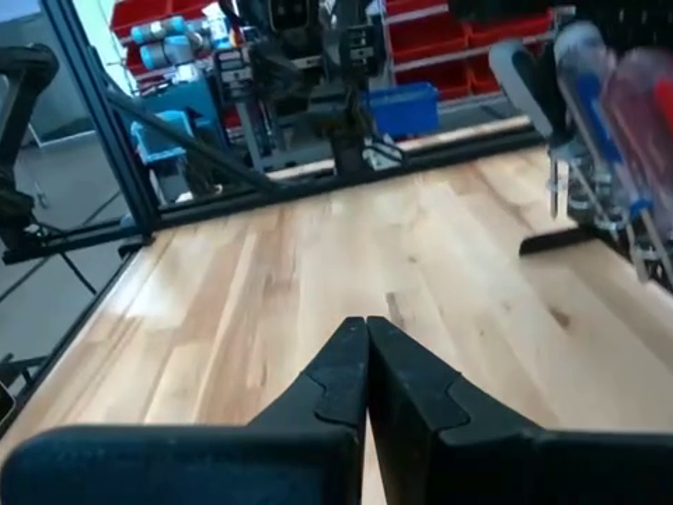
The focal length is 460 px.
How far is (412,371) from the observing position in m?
0.076

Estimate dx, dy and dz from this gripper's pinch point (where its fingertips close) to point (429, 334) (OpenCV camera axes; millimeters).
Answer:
(74, 53, 287)

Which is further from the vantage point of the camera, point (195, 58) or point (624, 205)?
point (195, 58)

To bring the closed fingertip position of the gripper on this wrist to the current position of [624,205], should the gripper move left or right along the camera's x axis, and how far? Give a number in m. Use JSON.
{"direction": "right", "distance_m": 0.168}

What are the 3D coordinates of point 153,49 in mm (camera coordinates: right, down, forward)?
(-1032, -1141, 2494)

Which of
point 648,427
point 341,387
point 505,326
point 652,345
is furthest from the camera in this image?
point 505,326

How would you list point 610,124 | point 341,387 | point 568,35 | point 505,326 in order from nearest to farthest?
1. point 341,387
2. point 610,124
3. point 568,35
4. point 505,326

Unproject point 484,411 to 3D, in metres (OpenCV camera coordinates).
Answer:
(0.020, 0.022, 0.063)

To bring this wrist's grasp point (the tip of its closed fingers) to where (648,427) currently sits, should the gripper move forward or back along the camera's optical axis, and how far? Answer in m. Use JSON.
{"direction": "forward", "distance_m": 0.172}

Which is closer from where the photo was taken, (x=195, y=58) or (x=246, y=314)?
(x=246, y=314)

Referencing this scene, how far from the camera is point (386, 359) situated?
0.083 meters

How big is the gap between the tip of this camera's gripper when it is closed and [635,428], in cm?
26.4

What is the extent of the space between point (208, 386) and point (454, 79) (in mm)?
3530

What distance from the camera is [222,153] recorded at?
73.0 cm

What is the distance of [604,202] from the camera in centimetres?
35.0

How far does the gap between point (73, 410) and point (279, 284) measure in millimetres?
240

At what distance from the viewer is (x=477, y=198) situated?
1.999ft

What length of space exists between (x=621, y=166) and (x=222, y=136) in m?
2.468

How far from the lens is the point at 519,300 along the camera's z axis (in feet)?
1.344

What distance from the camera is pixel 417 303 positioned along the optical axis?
1.436 feet

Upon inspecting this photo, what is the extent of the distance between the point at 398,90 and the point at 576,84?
253.6cm

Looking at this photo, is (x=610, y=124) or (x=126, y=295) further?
(x=126, y=295)

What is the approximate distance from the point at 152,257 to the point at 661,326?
2.040 feet

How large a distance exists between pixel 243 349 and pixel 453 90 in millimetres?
3476

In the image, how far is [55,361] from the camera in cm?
48.4

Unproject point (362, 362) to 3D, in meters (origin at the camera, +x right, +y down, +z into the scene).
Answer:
(0.004, 0.019, 0.078)

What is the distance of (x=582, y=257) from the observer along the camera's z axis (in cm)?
44.6
